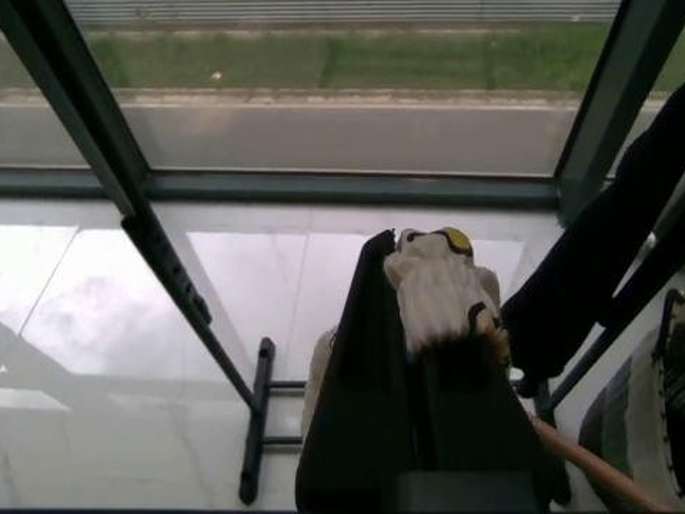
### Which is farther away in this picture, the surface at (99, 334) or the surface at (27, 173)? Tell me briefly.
That's the surface at (27, 173).

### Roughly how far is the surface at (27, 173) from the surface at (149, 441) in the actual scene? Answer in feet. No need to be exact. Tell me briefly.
They're about 4 ft apart.

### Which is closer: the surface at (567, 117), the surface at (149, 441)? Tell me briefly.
It's the surface at (149, 441).

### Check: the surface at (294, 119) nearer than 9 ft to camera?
Yes

